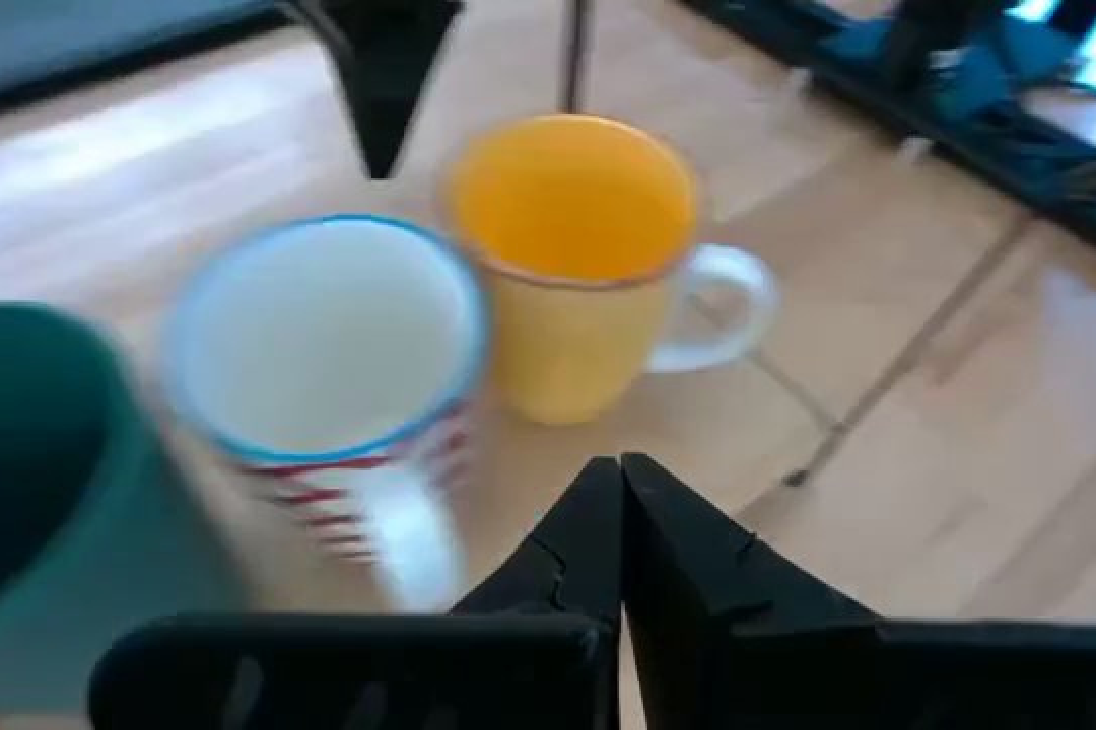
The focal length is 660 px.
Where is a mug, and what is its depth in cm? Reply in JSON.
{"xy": [283, 317], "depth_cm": 19.2}
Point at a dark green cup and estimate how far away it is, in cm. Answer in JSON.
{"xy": [94, 558], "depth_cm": 12.7}
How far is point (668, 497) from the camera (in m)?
0.087
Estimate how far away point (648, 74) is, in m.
0.526
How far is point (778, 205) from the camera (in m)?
0.440
